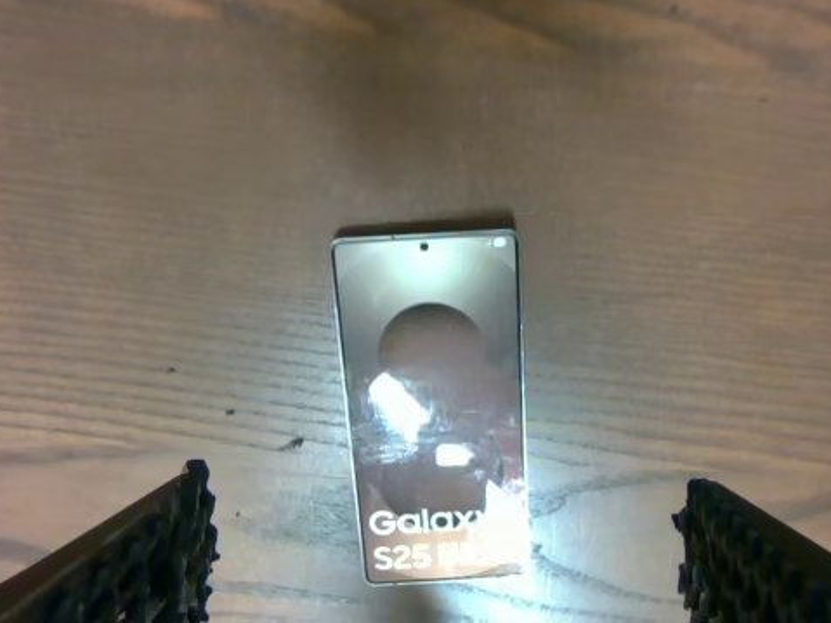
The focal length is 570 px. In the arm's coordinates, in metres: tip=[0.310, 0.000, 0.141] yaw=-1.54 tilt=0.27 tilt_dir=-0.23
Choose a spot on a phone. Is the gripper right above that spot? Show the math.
Phone: pixel (427, 285)
Where the gripper would land: (436, 324)
Error right in the picture ≈ -0.003 m
Error up in the picture ≈ 0.017 m
Picture right, in the arm's axes = (cos(yaw), sin(yaw)) = (cos(-1.54), sin(-1.54)) = (0.031, -1.000)
Picture up, in the arm's axes = (-sin(yaw), cos(yaw)) = (1.000, 0.031)
Move = error right × picture right + error up × picture up = -0.003 × (0.031, -1.000) + 0.017 × (1.000, 0.031) = (0.017, 0.004) m
Target = tip + move = (0.310, 0.000) + (0.017, 0.004) = (0.327, 0.004) m
Length of the move = √(0.017² + 0.004²) = 0.017 m
Lined up (within 0.02 m)? 0.017 < 0.02, so yes
